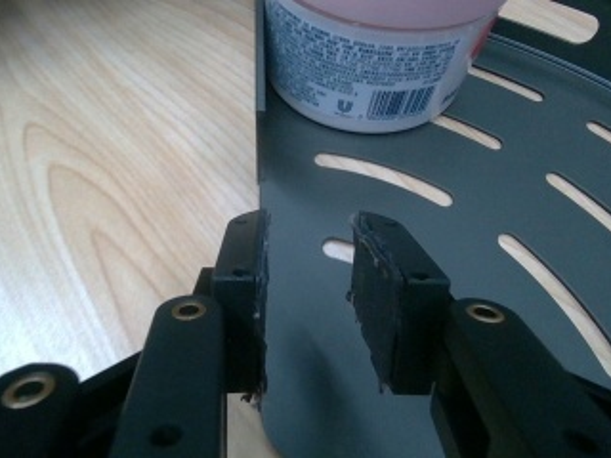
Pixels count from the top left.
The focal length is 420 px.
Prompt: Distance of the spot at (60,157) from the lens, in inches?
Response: 6.4 in

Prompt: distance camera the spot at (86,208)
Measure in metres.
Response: 0.151 m

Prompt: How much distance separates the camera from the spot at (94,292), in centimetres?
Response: 13.5 cm

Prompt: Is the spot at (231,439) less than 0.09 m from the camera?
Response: nope

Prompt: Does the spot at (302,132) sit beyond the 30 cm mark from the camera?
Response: nope

